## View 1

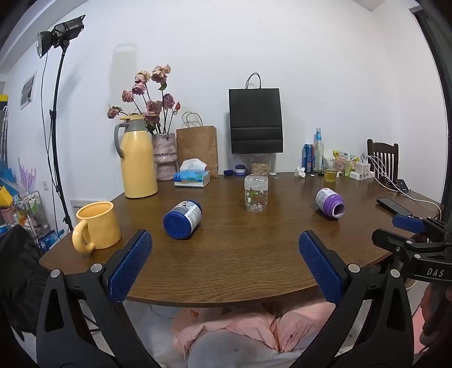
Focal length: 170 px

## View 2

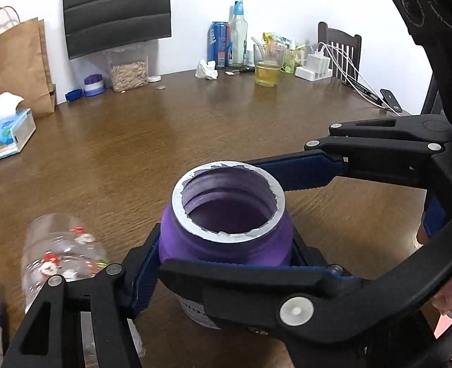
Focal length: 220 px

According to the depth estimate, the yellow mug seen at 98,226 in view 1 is twenty-seven centimetres from the camera.
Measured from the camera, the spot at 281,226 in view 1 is thirty-eight centimetres away.
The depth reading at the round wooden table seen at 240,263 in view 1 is twenty-six centimetres.
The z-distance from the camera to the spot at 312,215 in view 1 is forty-one centimetres.
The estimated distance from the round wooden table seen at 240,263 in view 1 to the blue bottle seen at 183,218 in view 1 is thirteen centimetres.
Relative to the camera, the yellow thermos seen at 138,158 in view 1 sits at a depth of fifty-six centimetres.
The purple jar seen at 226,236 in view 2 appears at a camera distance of seven centimetres.
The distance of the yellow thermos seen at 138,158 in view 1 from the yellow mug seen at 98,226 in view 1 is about thirty-four centimetres.
